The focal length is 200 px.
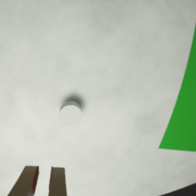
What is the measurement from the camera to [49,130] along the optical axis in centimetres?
24.7

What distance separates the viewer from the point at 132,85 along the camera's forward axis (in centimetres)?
24.8

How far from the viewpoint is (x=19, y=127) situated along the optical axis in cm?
24.0

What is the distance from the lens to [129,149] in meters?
0.27

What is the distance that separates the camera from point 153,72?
9.76 inches
